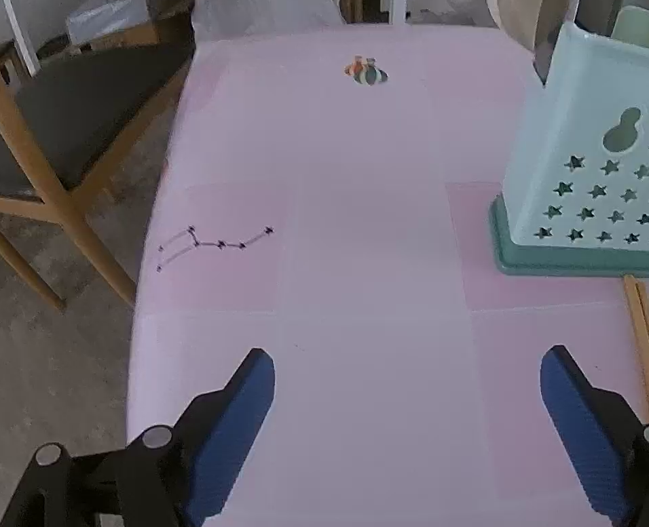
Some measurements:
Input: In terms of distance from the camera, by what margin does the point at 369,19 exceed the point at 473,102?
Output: Estimated 112.6 centimeters.
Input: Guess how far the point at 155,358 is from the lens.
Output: 20.9 centimeters, roughly.
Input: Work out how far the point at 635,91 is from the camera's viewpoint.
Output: Looks like 11.3 centimeters.
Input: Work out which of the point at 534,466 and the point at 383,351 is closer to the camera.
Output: The point at 534,466 is closer.
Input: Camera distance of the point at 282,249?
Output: Somewhere near 24.1 centimeters.
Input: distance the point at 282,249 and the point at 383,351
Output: They're about 8.4 centimeters apart.
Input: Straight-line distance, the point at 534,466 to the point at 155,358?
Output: Roughly 19.5 centimeters.
